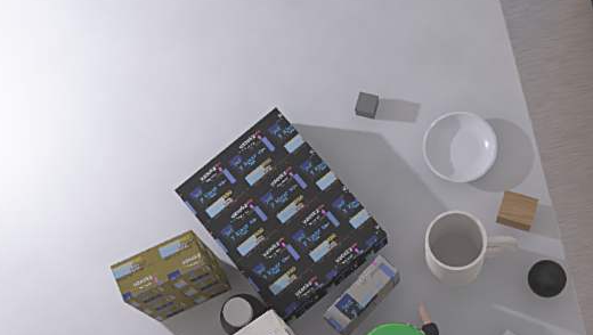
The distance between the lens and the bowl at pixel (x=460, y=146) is 4 feet.
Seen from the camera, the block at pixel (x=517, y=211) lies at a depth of 4 feet.
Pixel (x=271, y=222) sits 4 feet from the camera.
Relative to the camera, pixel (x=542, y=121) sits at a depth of 7 feet.
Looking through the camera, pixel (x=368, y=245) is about 4 feet away.
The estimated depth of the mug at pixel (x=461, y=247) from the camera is 4 feet.
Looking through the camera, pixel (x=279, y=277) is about 4 feet away.
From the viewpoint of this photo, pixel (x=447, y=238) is 4 feet away.
